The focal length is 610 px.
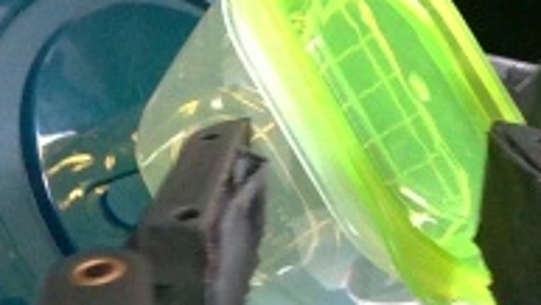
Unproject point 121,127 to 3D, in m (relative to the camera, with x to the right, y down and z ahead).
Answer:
(-0.037, -0.006, 0.158)

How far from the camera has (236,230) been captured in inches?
3.36

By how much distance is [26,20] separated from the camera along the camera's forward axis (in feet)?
0.51

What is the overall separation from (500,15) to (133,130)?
107.3cm

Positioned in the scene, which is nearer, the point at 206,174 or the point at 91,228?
the point at 206,174

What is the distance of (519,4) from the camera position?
1.07 m

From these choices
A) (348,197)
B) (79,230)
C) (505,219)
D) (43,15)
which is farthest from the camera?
(43,15)

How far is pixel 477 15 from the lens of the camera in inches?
44.20

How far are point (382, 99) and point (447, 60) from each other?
0.02 metres

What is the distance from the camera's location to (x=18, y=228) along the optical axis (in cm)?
12.7

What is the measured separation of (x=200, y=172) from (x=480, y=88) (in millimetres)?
109

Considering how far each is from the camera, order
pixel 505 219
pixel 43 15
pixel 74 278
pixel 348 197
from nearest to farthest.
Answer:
pixel 74 278 → pixel 505 219 → pixel 348 197 → pixel 43 15

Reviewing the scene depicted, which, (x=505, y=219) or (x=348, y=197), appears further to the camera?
(x=348, y=197)

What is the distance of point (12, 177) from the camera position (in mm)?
132

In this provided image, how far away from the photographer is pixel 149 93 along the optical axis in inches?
6.83

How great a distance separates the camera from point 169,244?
0.07m

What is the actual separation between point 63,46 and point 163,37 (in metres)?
0.04

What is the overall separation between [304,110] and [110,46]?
8.4 centimetres

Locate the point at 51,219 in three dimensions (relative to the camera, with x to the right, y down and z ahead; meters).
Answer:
(-0.046, 0.014, 0.132)

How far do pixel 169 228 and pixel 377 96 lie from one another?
0.385ft

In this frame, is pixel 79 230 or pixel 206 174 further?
pixel 79 230

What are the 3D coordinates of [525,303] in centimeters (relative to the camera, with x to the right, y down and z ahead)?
(3.7, 2.2, 8.5)

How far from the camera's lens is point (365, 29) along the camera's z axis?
0.567 feet
